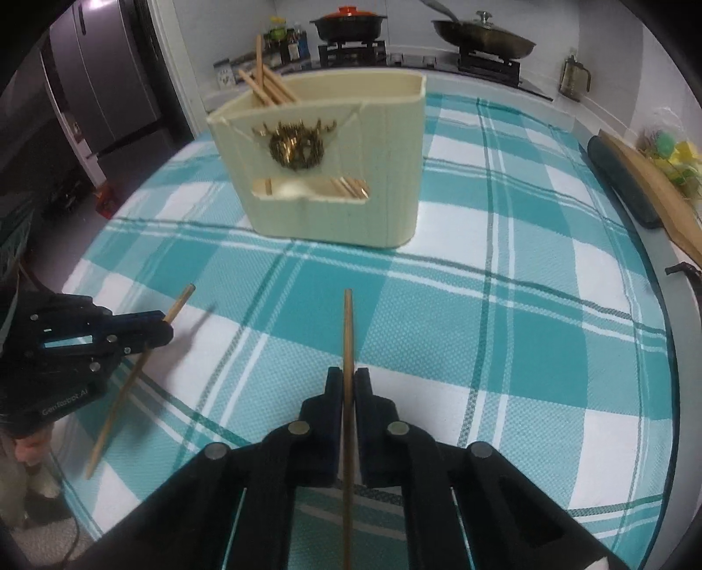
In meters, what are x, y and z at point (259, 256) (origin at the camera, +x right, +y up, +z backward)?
(-0.077, 0.042, -0.229)

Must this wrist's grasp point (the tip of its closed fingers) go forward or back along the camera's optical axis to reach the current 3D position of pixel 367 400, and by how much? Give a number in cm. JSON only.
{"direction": "back", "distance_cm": 3.8}

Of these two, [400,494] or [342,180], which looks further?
[342,180]

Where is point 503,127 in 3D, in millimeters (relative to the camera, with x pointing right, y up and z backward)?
(291, 325, -355)

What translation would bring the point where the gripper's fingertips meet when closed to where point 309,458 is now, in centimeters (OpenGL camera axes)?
(-1.1, -0.7, 6.4)

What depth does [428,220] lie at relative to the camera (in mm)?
231

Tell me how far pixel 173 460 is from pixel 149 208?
1.228 ft

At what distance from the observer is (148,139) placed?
0.680 metres

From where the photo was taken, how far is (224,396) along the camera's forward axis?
165mm

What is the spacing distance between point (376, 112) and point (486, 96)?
1.716 ft

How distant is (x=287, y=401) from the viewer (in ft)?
0.528

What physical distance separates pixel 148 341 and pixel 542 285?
0.298 meters

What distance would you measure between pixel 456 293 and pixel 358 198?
0.101 meters

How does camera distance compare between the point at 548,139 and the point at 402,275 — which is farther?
the point at 548,139

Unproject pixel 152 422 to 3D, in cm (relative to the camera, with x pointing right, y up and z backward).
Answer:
(-15.1, -9.3, -15.5)

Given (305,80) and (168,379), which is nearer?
(168,379)

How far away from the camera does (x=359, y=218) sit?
0.196 m

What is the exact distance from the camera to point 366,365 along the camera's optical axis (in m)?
0.169

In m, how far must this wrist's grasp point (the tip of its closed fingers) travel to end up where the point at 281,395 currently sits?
0.059

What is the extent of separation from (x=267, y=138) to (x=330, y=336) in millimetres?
142

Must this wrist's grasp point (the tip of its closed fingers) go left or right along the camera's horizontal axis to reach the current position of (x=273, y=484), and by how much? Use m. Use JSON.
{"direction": "left", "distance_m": 0.018}

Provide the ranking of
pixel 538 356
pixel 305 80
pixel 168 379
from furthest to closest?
1. pixel 305 80
2. pixel 168 379
3. pixel 538 356

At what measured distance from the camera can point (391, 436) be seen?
69 mm

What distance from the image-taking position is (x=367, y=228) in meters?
0.202

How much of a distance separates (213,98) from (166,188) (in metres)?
0.496

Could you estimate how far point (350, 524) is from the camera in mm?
96

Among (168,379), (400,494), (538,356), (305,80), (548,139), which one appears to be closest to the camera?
(400,494)
